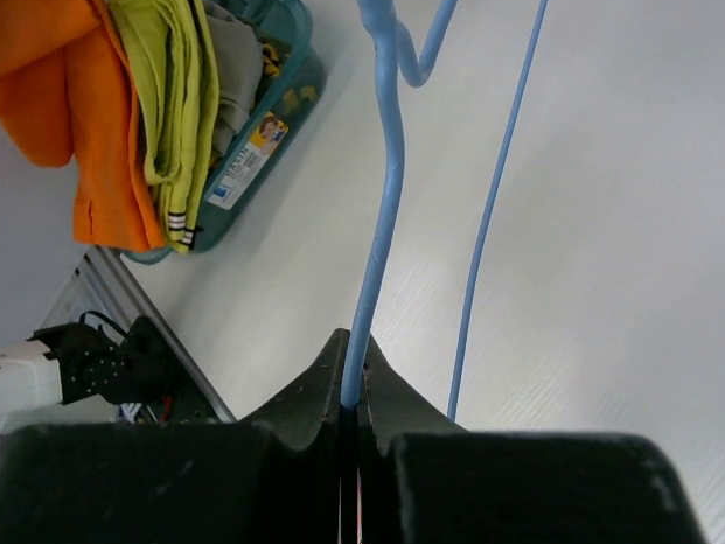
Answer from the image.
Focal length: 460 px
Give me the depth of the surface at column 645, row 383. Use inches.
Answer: 13.1 in or so.
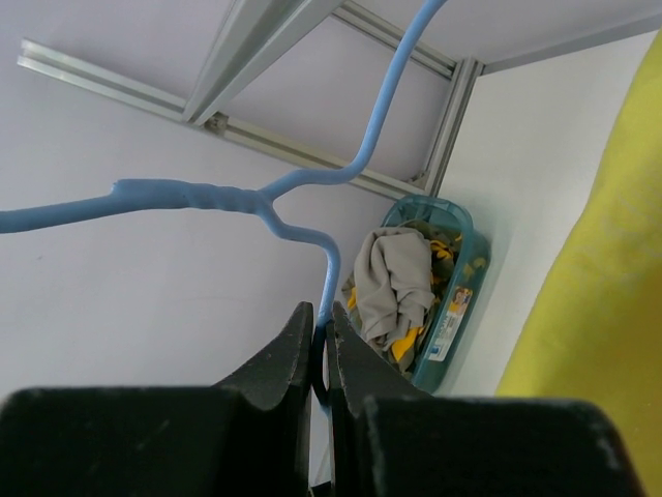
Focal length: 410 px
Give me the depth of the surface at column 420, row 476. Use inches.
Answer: 1.2 in or so.
